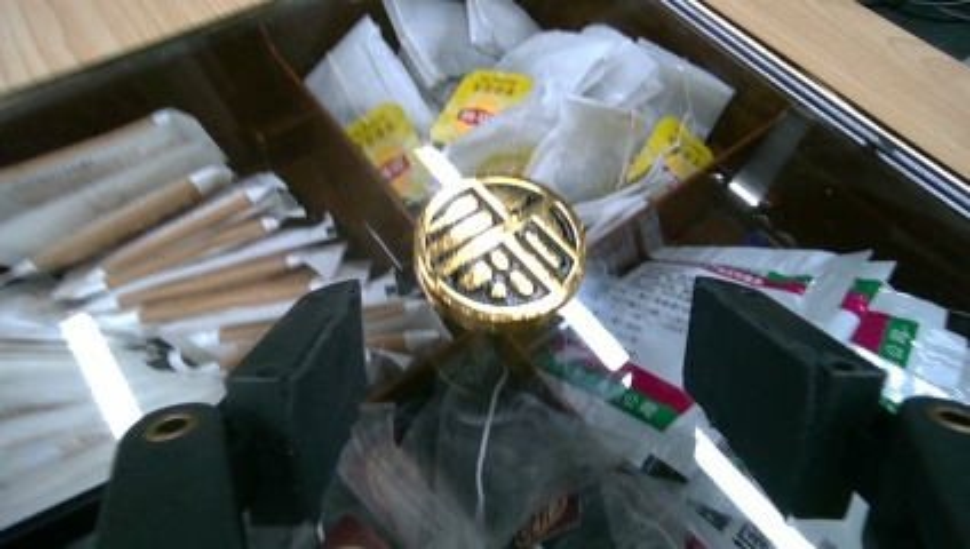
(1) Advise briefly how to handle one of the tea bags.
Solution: Grip it gently to avoid tearing.
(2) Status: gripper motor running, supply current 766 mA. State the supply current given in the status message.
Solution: The supply current is 766 mA.
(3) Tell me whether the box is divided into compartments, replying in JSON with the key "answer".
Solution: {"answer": "yes"}
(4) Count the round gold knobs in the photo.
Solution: There is one round gold knob.
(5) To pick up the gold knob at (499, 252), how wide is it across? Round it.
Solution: 3 cm
